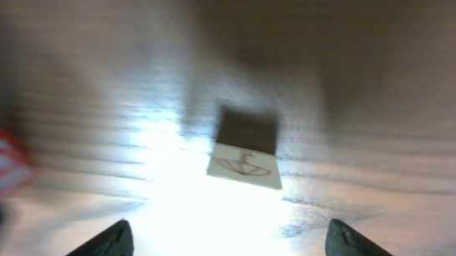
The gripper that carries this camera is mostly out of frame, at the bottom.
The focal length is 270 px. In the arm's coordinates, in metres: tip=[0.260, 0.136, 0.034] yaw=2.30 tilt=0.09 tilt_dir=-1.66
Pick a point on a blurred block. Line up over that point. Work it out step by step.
Blurred block: pixel (244, 164)
Going straight down, the gripper lands at: (231, 179)
Gap right in the picture ≈ 0.006 m
Gap up in the picture ≈ 0.013 m
Picture right, in the arm's axes = (cos(yaw), sin(yaw)) = (cos(2.30), sin(2.30)) = (-0.666, 0.746)
Picture up, in the arm's axes = (-sin(yaw), cos(yaw)) = (-0.746, -0.666)
Move = gap right × picture right + gap up × picture up = 0.006 × (-0.666, 0.746) + 0.013 × (-0.746, -0.666) = (-0.014, -0.004) m
New position = tip + move = (0.260, 0.136) + (-0.014, -0.004) = (0.246, 0.132) m
Length of the move = √((-0.014)² + (-0.004)²) = 0.015 m
Lined up already (within 0.02 m)? 0.015 < 0.02, so yes
